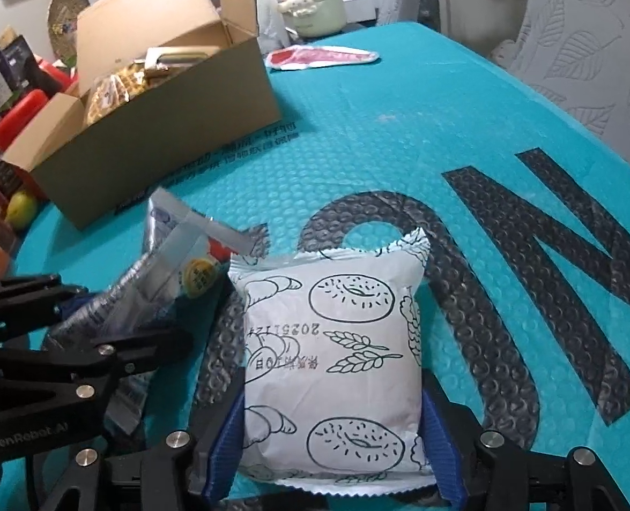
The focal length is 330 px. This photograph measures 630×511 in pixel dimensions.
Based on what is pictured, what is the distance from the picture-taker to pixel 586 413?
85 millimetres

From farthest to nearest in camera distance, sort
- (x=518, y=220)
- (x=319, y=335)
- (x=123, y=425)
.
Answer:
(x=518, y=220) → (x=123, y=425) → (x=319, y=335)

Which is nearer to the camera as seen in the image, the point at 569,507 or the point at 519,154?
the point at 569,507

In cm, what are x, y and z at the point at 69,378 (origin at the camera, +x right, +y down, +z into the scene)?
(-9.2, 4.3, 9.2)

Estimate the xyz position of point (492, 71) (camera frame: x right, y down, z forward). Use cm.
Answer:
(17.4, -19.3, 26.3)

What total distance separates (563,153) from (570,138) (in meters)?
0.02

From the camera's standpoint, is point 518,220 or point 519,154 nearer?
point 518,220

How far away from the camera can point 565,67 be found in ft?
1.19

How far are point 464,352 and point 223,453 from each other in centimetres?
10.0

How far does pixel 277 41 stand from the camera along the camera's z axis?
479 millimetres

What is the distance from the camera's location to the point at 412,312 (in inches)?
4.13

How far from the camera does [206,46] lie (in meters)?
0.38

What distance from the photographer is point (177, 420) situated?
0.13m

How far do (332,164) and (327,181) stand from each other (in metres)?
0.02

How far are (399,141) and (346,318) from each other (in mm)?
168

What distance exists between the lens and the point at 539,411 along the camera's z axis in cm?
9.5

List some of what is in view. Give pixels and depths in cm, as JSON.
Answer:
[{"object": "white bread packet", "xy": [337, 355], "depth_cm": 9.2}, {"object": "red-and-white snack packet", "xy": [321, 55], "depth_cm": 35.8}, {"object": "foil packet", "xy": [171, 280], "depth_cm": 14.2}]

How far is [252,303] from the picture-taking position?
0.11 meters
